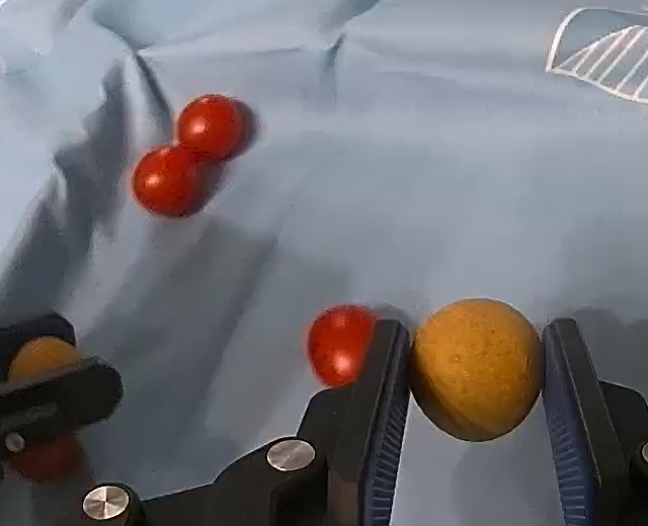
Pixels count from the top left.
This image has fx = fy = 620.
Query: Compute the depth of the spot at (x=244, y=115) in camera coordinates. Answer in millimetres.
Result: 262 millimetres.
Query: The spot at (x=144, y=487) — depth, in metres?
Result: 0.194 metres.
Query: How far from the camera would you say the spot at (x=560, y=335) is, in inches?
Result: 4.2 inches.
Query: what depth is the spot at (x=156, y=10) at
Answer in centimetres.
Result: 34.0 centimetres.
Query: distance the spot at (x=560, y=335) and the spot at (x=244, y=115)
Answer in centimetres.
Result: 18.9 centimetres.
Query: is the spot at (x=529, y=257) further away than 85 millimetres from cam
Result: Yes.
